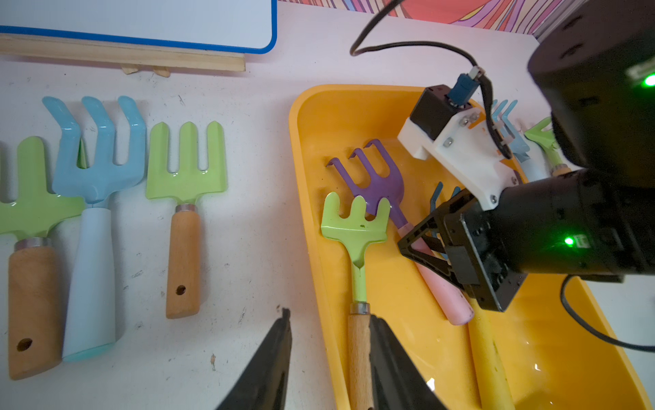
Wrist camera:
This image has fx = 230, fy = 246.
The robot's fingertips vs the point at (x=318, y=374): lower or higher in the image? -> higher
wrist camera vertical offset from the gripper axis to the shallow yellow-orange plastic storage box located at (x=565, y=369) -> down: 14.9 cm
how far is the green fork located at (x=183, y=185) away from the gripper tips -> 20.4 cm
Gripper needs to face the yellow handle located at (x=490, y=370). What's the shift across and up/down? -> right: 15.0 cm / down: 13.8 cm
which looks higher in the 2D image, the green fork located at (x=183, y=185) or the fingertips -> the green fork located at (x=183, y=185)
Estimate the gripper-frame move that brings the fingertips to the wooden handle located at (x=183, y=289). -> left: 11.3 cm / down: 4.9 cm / forward: 6.8 cm
